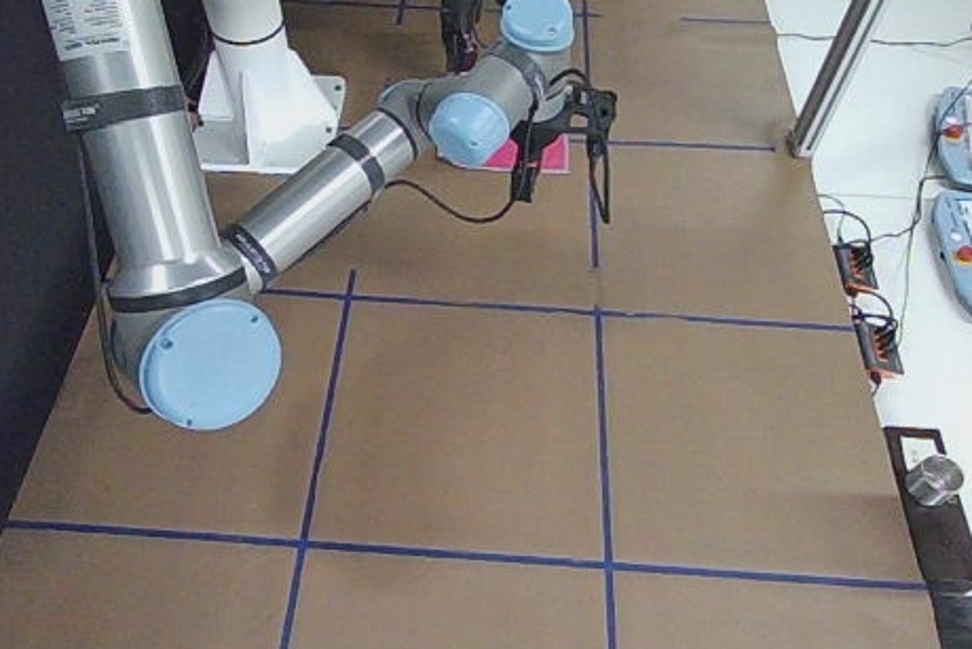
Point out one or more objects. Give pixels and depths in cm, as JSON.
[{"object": "metal cup", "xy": [937, 478], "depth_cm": 109.6}, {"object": "black tray", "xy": [941, 544], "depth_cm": 106.1}]
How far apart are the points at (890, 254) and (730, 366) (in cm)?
50.3
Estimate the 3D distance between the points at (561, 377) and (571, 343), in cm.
6.4
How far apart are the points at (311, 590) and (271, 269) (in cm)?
42.7
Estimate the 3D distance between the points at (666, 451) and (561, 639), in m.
0.30
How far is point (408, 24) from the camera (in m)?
1.69
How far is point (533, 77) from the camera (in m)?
0.82
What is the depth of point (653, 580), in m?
1.00
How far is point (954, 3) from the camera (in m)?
1.92
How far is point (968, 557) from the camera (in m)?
1.05
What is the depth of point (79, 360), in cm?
117.4
